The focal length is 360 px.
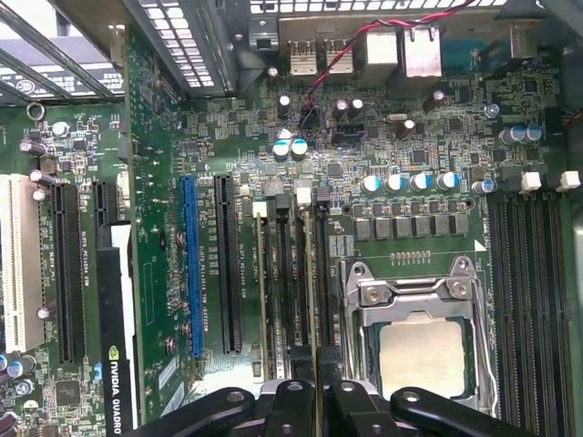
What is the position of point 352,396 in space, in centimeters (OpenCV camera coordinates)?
(1.9, 5.2, 10.8)

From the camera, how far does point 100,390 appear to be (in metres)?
0.184

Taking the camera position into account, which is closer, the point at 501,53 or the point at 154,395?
the point at 154,395

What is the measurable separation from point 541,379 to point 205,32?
0.760ft

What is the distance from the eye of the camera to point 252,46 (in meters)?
0.167

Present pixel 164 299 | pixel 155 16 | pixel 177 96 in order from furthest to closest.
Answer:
1. pixel 177 96
2. pixel 164 299
3. pixel 155 16

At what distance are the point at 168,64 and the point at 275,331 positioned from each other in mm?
135

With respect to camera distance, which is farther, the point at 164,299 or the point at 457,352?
the point at 457,352

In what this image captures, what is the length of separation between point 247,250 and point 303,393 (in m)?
0.090

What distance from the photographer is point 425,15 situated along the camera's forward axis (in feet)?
0.520

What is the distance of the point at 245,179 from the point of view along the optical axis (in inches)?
7.43

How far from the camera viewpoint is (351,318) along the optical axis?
0.187 meters

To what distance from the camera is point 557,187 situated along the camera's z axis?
0.585ft

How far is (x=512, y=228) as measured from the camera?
0.190 meters

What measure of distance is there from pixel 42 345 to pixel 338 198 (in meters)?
0.171

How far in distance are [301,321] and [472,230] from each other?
0.103m

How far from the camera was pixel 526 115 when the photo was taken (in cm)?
19.5

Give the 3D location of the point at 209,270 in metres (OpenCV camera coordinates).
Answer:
(-0.042, 0.024, 0.188)

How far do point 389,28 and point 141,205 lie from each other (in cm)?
13.3

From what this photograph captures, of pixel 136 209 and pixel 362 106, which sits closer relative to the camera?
pixel 136 209

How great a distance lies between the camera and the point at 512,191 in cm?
17.8

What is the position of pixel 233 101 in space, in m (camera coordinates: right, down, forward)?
(-0.030, -0.065, 0.190)

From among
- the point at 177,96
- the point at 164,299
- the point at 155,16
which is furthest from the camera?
the point at 177,96
